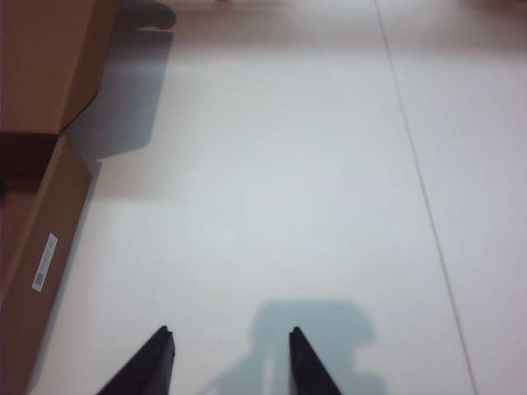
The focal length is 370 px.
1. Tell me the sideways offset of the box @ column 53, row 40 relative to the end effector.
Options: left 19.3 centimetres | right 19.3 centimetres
left 19.3 centimetres
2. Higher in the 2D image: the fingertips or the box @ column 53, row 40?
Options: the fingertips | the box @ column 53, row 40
the box @ column 53, row 40
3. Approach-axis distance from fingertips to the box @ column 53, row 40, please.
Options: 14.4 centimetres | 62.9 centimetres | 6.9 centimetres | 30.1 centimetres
30.1 centimetres
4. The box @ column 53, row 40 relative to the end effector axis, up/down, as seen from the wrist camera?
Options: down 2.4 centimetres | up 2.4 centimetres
up 2.4 centimetres
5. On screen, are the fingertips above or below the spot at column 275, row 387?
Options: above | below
above
